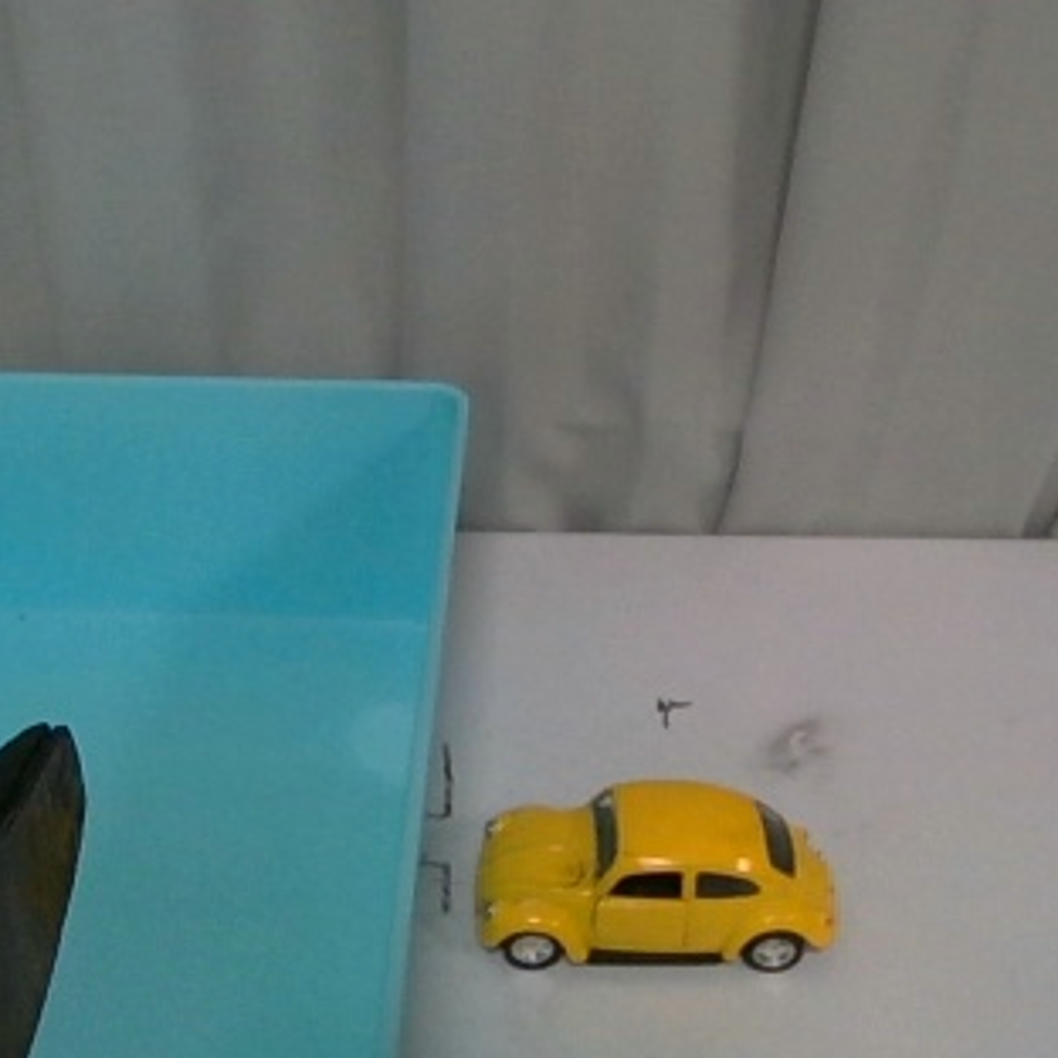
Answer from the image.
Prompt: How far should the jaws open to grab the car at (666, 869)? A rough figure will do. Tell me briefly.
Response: Somewhere near 49 millimeters.

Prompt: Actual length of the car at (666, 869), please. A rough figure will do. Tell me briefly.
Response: close to 101 millimeters

